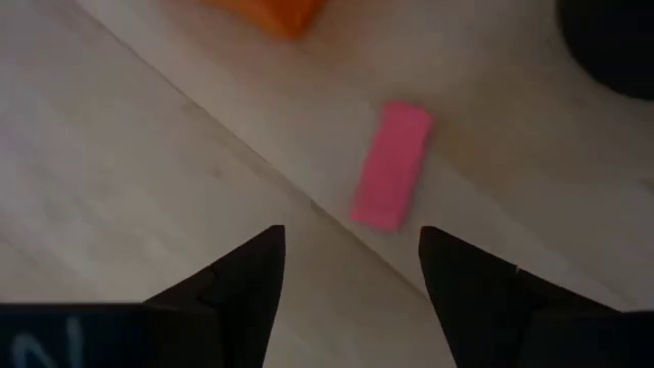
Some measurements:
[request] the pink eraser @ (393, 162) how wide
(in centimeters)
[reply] 2.2
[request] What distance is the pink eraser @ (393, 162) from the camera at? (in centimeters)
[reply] 13.8
